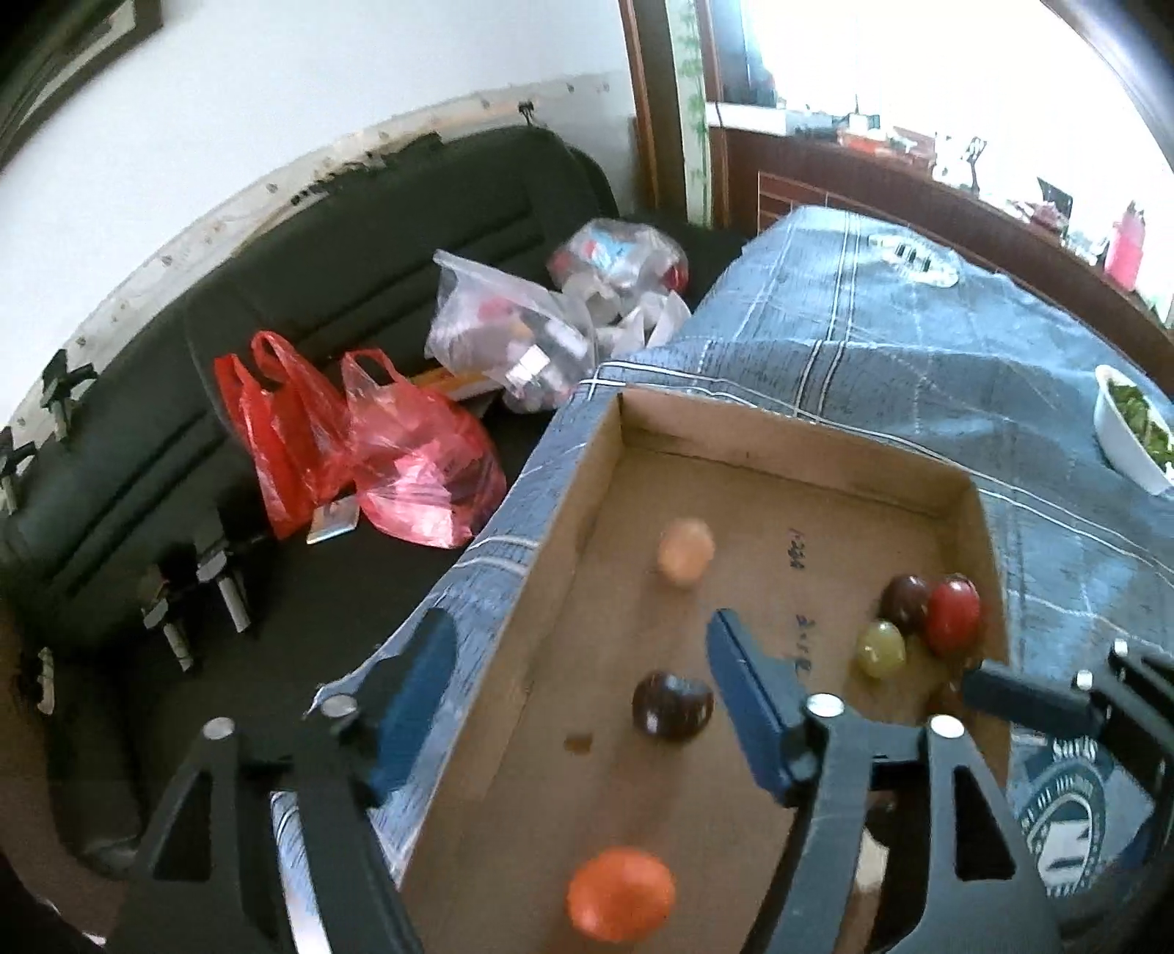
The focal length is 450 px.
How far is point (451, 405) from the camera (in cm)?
68.1
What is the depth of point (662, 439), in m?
0.231
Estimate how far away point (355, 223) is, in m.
0.704
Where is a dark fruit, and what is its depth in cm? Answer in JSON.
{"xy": [673, 704], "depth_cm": 14.0}
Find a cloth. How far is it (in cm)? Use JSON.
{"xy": [918, 331], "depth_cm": 30.6}
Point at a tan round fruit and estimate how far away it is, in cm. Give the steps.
Location: (686, 552)
Edge pixels: (674, 585), (697, 518)
Apparent span = √((697 - 674)² + (585 - 518)²) = 71 px
Actual span ≈ 3.0 cm
Distance = focal length × actual span / apparent span = 450 × 3.0 / 71 = 19.0 cm
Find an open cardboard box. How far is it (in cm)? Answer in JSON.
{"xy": [792, 432], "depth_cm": 20.4}
